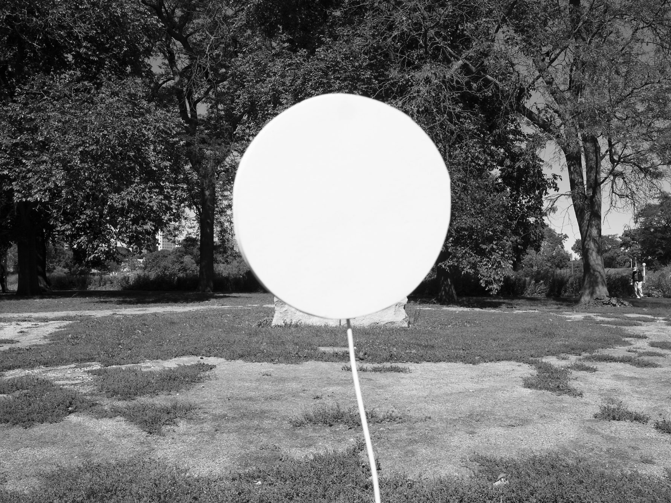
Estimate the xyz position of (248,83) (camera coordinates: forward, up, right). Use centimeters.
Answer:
(2140, 640, -330)

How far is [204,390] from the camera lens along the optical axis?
238 inches

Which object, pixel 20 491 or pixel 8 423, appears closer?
pixel 20 491

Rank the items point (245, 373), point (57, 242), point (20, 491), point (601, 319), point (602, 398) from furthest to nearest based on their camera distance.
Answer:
1. point (57, 242)
2. point (601, 319)
3. point (245, 373)
4. point (602, 398)
5. point (20, 491)

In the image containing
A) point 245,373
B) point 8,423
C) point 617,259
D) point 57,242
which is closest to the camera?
point 8,423

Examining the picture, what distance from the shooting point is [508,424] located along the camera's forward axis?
192 inches

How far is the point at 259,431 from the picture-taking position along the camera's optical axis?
15.3ft

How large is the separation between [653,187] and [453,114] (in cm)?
653

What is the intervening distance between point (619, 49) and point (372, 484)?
58.0 feet

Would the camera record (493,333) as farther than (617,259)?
No

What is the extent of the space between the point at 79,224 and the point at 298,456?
17.8m

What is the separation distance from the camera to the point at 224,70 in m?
25.2

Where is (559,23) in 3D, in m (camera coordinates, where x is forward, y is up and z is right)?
(17.98, 7.26, 7.14)

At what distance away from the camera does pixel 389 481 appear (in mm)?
3588

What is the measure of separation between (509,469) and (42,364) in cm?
634

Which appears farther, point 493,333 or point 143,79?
point 143,79

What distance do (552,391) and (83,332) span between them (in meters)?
8.63

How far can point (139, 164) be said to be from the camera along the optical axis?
19.5 meters

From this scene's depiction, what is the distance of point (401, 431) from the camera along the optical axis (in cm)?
465

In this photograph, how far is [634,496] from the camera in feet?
11.1

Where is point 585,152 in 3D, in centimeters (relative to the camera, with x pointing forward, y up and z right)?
(1912, 337, 849)

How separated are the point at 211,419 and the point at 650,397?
14.6 ft

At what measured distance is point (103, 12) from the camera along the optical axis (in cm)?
2013
